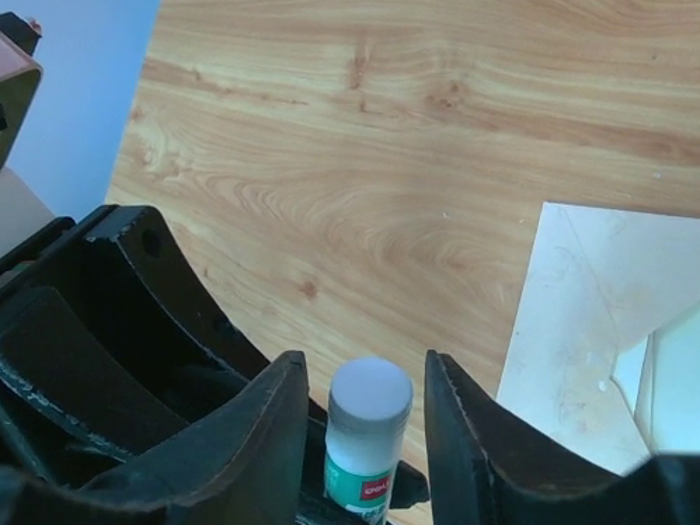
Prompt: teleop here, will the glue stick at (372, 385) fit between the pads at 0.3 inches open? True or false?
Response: False

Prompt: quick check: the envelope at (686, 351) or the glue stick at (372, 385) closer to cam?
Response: I'd say the glue stick.

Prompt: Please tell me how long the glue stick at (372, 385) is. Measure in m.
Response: It's about 0.040 meters long.

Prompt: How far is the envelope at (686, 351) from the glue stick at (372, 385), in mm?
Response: I get 210 millimeters.

